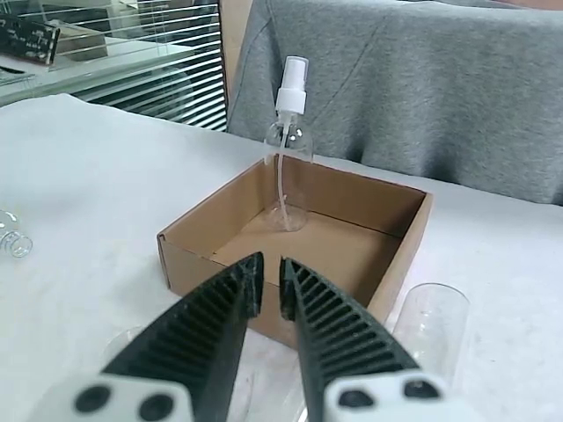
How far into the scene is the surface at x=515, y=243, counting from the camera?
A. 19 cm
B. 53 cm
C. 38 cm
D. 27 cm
C

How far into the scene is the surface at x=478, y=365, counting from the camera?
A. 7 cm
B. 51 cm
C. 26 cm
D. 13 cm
C

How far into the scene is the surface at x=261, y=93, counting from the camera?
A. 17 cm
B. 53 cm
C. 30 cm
B

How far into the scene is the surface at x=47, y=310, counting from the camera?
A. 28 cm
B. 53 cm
A

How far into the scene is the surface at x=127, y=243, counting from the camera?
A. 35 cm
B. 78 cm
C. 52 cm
A

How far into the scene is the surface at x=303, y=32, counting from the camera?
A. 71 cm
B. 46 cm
B

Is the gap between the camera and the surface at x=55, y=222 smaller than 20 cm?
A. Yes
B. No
B

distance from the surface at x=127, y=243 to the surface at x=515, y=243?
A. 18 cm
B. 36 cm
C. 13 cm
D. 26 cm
B

